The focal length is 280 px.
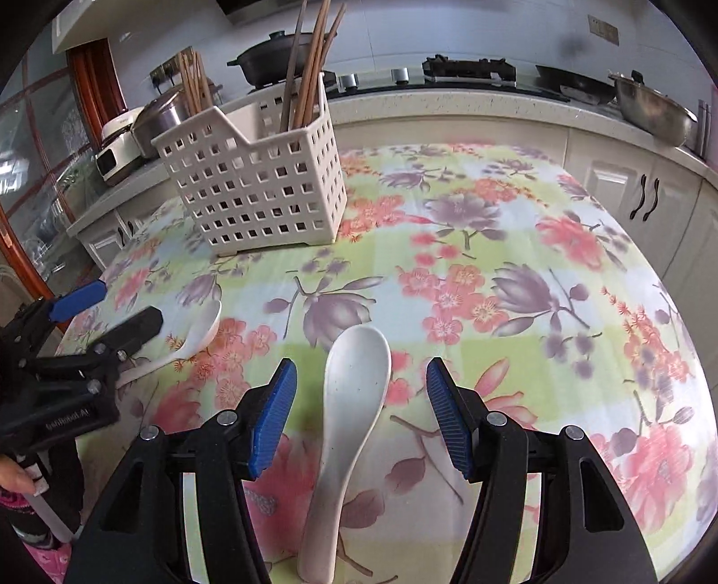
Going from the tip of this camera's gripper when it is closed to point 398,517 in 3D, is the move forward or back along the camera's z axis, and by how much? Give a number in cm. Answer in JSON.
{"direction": "back", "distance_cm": 2.9}

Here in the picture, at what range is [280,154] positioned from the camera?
7.18 inches

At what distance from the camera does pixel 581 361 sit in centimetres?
13.1

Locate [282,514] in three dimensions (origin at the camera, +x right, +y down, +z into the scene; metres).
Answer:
(-0.040, 0.112, 0.107)

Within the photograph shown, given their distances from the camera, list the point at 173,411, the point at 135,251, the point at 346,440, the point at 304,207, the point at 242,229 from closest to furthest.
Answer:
the point at 346,440, the point at 173,411, the point at 304,207, the point at 242,229, the point at 135,251

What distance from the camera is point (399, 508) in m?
0.10

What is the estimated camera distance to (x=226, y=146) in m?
0.18

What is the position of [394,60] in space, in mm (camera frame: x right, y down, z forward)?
(114, -811, 691)

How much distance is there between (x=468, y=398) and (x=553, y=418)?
0.08 m

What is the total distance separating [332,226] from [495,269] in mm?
140

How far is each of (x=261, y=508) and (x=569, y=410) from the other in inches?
6.98

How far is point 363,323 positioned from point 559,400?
0.441ft

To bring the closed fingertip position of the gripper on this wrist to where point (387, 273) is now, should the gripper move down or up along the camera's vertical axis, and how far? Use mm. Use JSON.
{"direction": "up", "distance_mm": 55}

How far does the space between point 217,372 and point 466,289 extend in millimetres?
187

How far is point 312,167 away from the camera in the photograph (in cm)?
19.0

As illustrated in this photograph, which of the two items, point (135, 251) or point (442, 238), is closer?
point (442, 238)

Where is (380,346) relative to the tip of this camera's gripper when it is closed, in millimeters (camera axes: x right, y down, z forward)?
(9, -10, 19)

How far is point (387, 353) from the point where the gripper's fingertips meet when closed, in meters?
0.02

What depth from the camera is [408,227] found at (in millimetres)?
249

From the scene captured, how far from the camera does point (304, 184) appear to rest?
0.20 metres

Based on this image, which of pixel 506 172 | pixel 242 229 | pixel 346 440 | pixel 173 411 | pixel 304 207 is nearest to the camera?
pixel 346 440

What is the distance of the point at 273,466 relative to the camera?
126mm

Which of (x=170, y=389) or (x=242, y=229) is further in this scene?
(x=242, y=229)

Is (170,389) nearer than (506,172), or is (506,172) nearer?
(170,389)

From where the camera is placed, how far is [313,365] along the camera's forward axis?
16.7 cm

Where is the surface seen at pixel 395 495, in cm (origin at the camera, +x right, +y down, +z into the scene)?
(1.7, 9.6, 10.9)

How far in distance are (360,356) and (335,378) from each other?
1.8 cm
